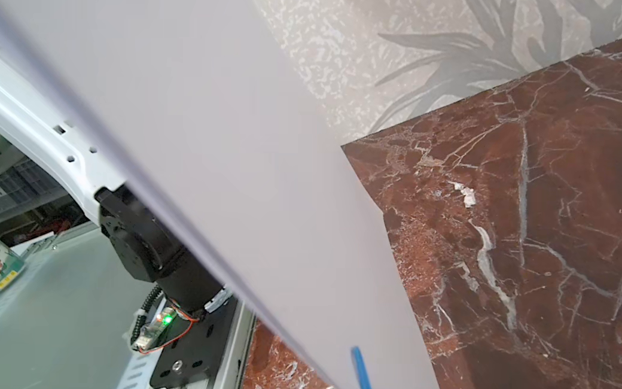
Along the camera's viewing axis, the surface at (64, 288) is 26.1 in out.
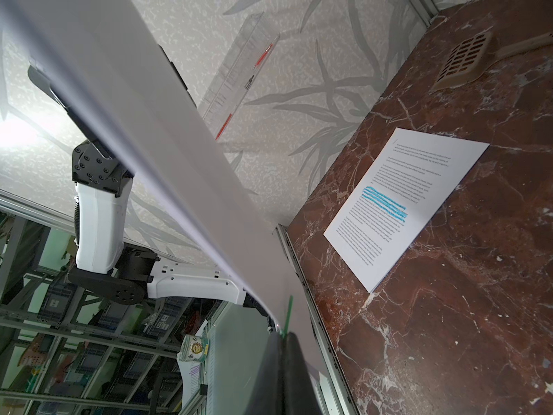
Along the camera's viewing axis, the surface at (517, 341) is 9.9 in out.
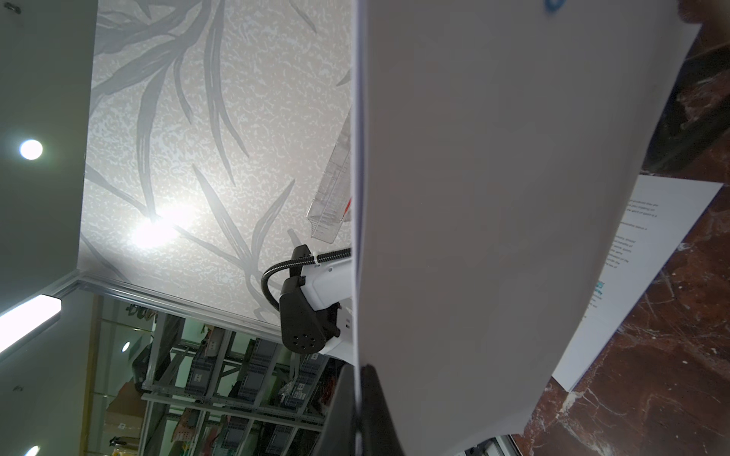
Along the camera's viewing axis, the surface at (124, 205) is 26.1 in out.
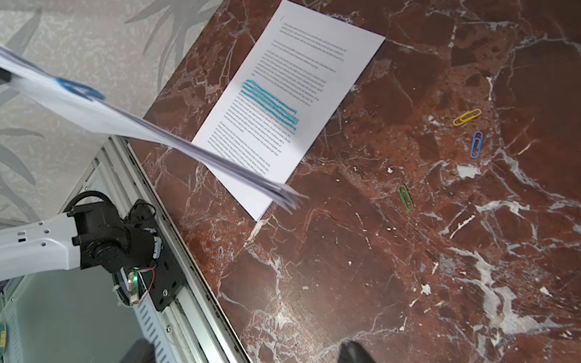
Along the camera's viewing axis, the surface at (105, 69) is 26.3 in out.
